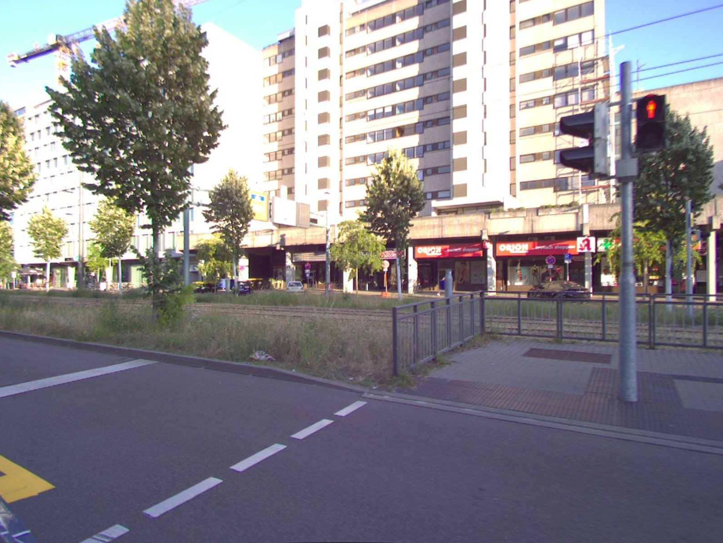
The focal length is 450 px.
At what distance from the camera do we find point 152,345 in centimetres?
842

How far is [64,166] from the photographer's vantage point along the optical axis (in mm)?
72969

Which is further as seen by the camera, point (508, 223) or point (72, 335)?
point (508, 223)

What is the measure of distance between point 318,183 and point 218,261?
1929cm

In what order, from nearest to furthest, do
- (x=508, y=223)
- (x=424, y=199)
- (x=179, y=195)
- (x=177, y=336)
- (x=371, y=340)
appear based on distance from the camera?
(x=371, y=340), (x=177, y=336), (x=179, y=195), (x=424, y=199), (x=508, y=223)

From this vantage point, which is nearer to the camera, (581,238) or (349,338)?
(349,338)

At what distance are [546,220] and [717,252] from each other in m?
10.5

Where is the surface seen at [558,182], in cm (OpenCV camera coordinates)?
(2051, -905, 4792)

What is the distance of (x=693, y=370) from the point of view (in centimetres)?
640

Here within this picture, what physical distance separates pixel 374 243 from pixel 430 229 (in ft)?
18.0

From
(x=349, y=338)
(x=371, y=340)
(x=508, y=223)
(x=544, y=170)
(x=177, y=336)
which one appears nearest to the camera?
(x=371, y=340)

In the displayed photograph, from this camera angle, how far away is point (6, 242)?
1582 inches

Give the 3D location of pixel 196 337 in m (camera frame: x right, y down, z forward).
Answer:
(-3.15, 1.22, 8.47)

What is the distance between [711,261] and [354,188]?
124 feet

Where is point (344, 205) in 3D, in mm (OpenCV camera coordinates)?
(-2327, -8408, 58939)

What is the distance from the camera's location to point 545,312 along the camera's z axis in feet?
50.8

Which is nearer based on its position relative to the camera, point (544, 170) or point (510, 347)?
point (510, 347)

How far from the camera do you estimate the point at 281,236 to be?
1869 inches

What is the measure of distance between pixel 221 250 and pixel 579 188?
118ft

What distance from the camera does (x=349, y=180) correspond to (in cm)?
5871

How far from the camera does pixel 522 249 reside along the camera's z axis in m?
36.7

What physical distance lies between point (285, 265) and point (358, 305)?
38618mm

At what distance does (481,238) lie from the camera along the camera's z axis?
38392 mm
